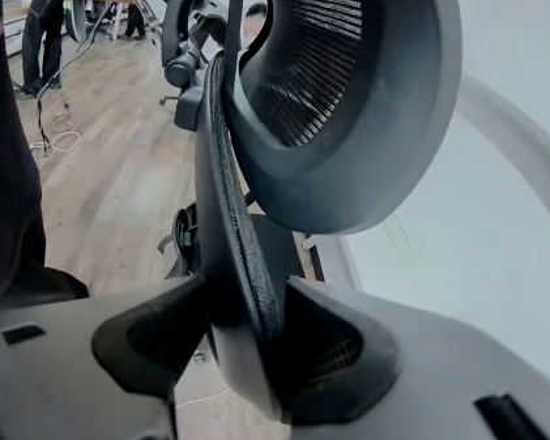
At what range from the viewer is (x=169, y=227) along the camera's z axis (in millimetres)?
1069

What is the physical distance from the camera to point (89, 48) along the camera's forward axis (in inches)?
53.69

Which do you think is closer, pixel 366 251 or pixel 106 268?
pixel 366 251

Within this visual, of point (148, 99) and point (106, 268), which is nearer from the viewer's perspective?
point (106, 268)

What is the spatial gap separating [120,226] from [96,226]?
0.14 metres

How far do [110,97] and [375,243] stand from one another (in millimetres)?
2307

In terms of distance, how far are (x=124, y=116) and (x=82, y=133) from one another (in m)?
0.41

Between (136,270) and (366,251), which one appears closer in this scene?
(366,251)

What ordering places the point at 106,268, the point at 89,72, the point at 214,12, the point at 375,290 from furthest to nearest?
the point at 89,72 → the point at 106,268 → the point at 375,290 → the point at 214,12

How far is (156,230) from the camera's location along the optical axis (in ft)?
3.33

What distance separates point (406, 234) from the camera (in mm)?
774

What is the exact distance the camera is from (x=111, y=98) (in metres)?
1.24

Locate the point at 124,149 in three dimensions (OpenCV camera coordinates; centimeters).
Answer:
(-108.1, -47.6, 112.0)

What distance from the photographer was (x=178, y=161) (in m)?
1.35

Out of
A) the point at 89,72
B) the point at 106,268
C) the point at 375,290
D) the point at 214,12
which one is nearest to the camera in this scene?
the point at 214,12

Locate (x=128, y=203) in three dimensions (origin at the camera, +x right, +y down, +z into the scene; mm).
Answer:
(-860, -73, 984)

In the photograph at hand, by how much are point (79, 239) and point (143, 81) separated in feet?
6.46

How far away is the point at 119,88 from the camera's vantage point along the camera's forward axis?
1.35 m

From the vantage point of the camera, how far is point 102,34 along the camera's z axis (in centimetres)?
166.7

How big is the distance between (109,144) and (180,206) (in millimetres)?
742

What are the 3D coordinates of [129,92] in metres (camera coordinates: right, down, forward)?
(-1.466, -1.258, 1.412)

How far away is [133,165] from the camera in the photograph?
1110 mm

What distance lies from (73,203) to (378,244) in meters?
1.48
